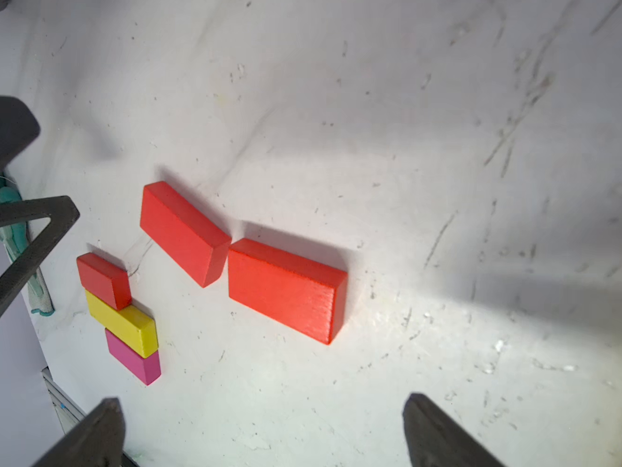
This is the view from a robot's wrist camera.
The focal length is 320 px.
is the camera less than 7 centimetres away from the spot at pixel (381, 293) No
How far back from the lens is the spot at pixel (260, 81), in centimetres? About 13.4 centimetres
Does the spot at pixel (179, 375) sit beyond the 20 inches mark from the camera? No
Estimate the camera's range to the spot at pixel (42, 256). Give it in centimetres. About 16.0 centimetres
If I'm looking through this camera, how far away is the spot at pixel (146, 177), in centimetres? About 19.2 centimetres
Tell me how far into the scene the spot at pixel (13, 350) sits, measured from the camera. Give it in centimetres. About 49.7 centimetres
